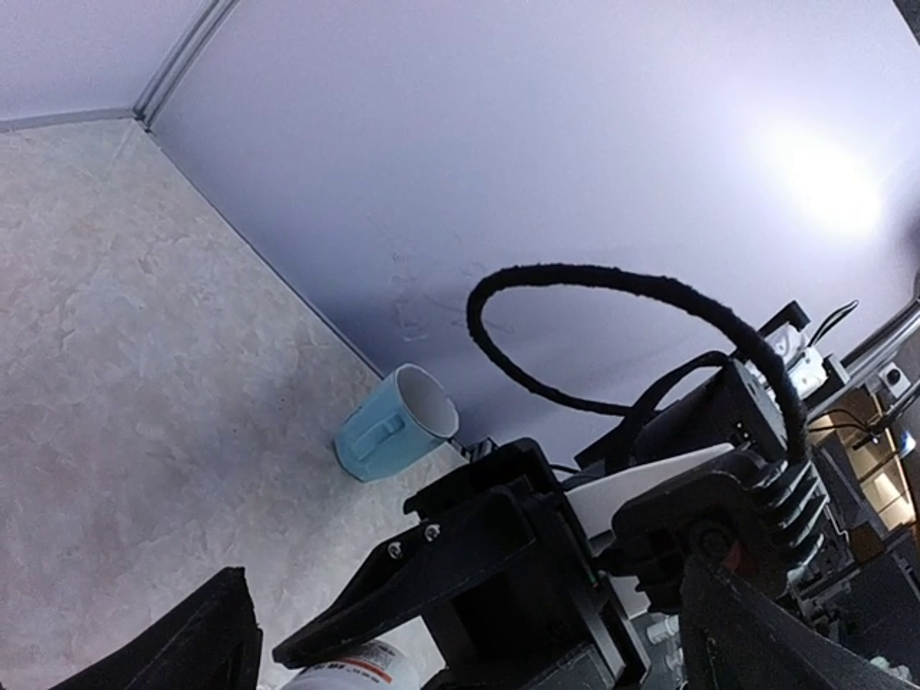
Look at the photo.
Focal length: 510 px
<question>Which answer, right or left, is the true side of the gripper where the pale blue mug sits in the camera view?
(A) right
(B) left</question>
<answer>B</answer>
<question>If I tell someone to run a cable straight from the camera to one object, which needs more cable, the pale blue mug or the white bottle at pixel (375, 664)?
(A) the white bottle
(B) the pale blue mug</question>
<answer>B</answer>
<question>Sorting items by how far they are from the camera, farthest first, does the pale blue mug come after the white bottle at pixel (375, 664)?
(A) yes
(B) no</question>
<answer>B</answer>
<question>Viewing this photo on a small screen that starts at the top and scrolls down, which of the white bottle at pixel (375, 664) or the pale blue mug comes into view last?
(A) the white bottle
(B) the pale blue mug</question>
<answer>A</answer>
